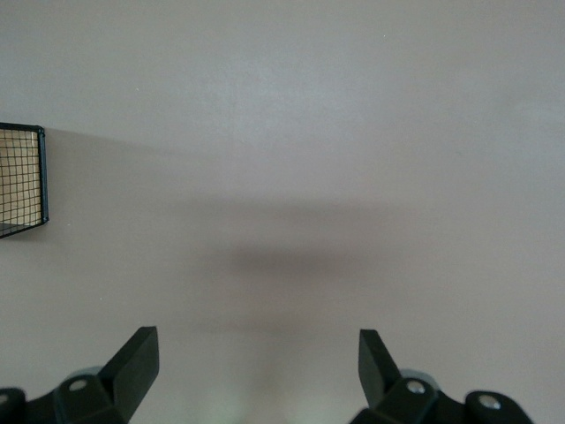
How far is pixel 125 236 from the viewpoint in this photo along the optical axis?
0.573 m

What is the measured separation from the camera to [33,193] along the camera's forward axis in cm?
54.4

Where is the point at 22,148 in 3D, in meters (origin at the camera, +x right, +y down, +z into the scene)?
(-0.408, -0.100, 0.526)

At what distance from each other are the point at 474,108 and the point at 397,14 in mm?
189

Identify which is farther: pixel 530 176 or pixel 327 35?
pixel 530 176

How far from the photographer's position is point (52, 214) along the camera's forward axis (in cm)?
56.4

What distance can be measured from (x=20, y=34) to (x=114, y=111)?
171 millimetres

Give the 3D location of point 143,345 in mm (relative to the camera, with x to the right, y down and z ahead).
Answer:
(-56, 52, 134)

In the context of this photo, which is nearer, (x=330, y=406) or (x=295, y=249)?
(x=295, y=249)

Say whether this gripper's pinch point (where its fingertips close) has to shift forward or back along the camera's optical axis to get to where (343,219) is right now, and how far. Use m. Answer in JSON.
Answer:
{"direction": "forward", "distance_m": 0.407}

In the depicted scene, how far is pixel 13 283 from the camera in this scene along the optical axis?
0.586 metres

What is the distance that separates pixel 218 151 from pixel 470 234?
1.460 feet

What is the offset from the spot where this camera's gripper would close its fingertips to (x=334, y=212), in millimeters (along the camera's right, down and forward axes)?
(93, -61, 405)

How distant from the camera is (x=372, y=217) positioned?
57.1cm

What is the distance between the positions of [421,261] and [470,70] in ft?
1.035

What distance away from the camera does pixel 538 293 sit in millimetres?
599

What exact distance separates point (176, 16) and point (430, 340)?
68.5cm

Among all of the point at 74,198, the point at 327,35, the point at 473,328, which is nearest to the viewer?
the point at 327,35

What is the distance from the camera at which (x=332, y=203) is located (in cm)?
56.6

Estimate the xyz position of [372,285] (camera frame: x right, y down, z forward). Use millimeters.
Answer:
(153, 126, 593)

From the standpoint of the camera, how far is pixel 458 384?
0.631m

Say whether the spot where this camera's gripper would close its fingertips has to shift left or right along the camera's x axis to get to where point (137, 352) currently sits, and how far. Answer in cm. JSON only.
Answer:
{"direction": "left", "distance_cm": 4.5}

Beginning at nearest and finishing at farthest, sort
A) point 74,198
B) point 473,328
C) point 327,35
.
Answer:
1. point 327,35
2. point 74,198
3. point 473,328

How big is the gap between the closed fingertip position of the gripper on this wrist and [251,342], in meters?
0.482

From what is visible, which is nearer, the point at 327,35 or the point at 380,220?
the point at 327,35

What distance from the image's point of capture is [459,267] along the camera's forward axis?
1.931 feet

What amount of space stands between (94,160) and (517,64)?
687 millimetres
